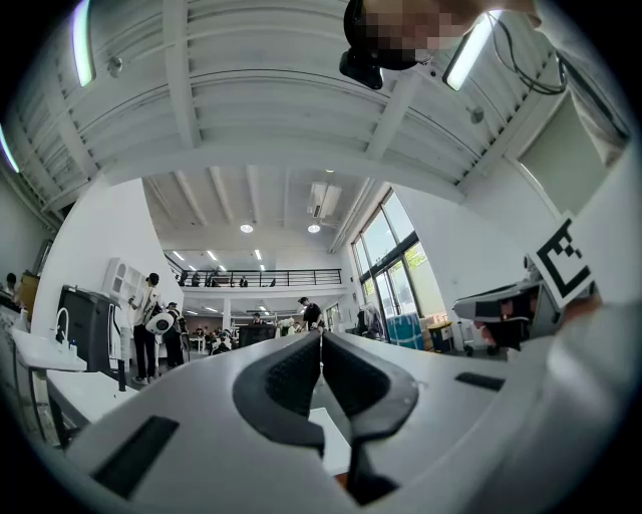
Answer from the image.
[request] What's the distance from my viewpoint to pixel [352, 173]?
[reply] Around 1.59 m.
[request] What distance is pixel [380, 331] from the camera at?
[reply] Around 4.66 m.
[request] Find the distance between pixel [299, 277] and the camera.
[reply] Around 6.97 m.
